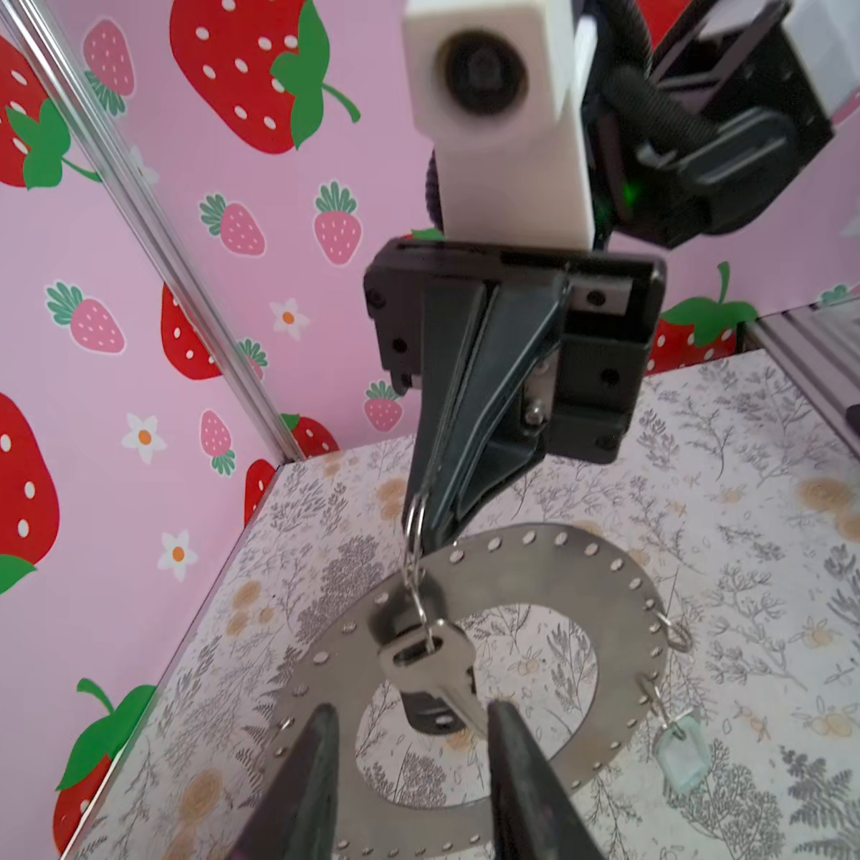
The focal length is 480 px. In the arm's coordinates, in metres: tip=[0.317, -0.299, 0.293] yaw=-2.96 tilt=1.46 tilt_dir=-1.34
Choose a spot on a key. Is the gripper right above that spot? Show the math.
Key: pixel (430, 660)
Where the gripper would land: below the image
Error right in the image ≈ -0.001 m
Error up in the image ≈ 0.024 m
Image right, in the arm's axes = (cos(yaw), sin(yaw)) = (cos(-2.96), sin(-2.96)) = (-0.984, -0.181)
Image up, in the arm's axes = (-sin(yaw), cos(yaw)) = (0.181, -0.984)
Move = error right × image right + error up × image up = -0.001 × (-0.984, -0.181) + 0.024 × (0.181, -0.984) = (0.005, -0.023) m
Target = tip + move = (0.317, -0.299) + (0.005, -0.023) = (0.322, -0.322) m
Distance to move = √(0.005² + (-0.023)²) = 0.024 m
Lined up (within 0.02 m)? 0.024 ≥ 0.02, so no
